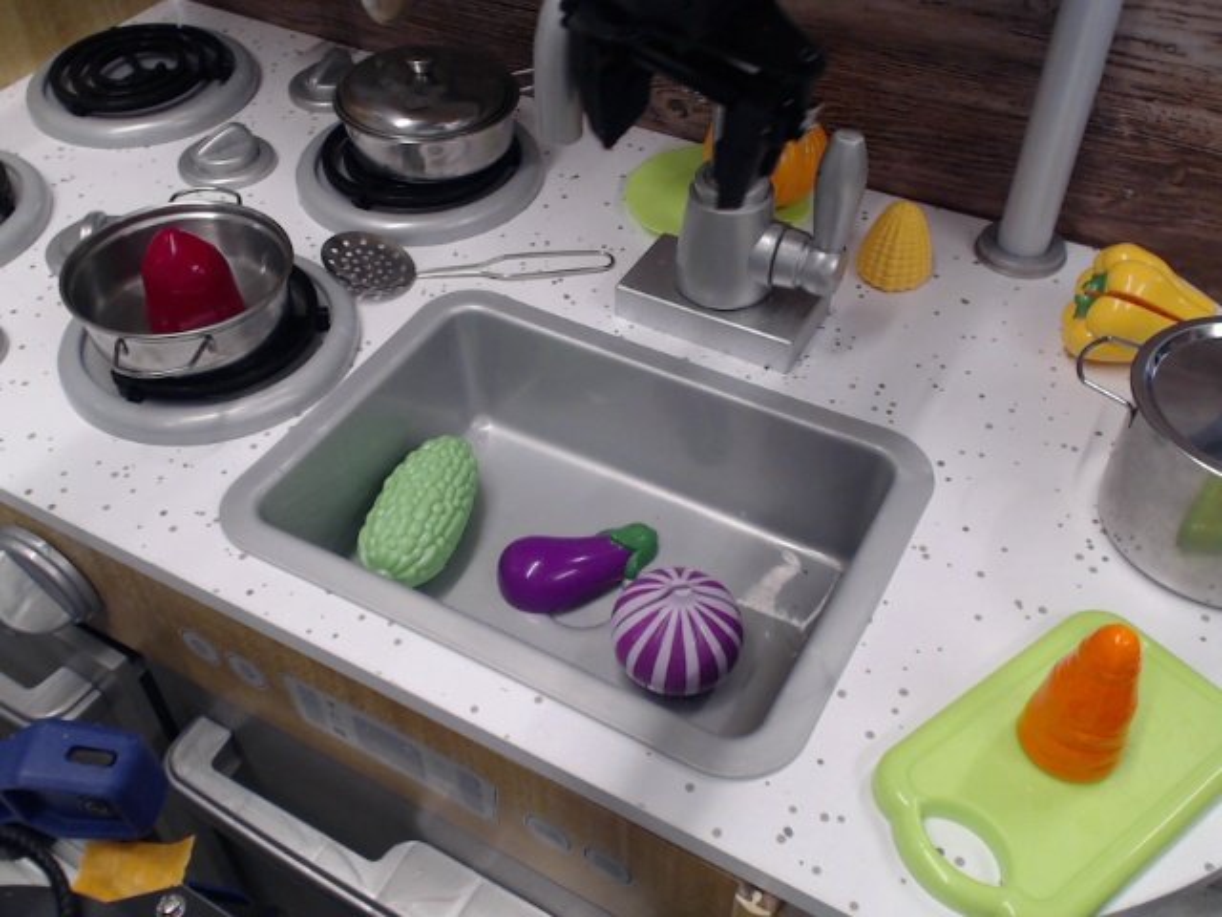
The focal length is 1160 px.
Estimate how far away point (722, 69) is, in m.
0.379
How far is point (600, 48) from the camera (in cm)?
39.2
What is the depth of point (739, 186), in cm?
39.5
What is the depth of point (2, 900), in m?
0.264
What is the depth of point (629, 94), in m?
0.423
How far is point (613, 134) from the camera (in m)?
0.430
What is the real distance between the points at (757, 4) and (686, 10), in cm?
2.8
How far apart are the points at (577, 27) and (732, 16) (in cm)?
5.6
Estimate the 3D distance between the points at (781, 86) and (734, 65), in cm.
2.4
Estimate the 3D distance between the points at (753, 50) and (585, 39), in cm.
6.5
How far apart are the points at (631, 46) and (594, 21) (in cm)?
1.5
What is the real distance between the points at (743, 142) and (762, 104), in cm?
1.5
